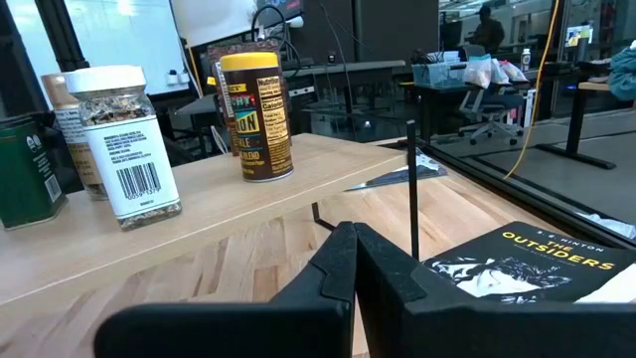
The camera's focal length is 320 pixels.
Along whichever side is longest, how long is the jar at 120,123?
A ruler laid along the jar at 120,123 would read about 4.4 in.
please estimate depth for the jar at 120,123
The jar at 120,123 sits 8.5 in from the camera.
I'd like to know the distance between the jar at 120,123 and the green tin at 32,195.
The 3D distance between the jar at 120,123 and the green tin at 32,195 comes to 5.5 in.
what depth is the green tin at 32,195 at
The camera is separated from the green tin at 32,195 by 10.9 in.
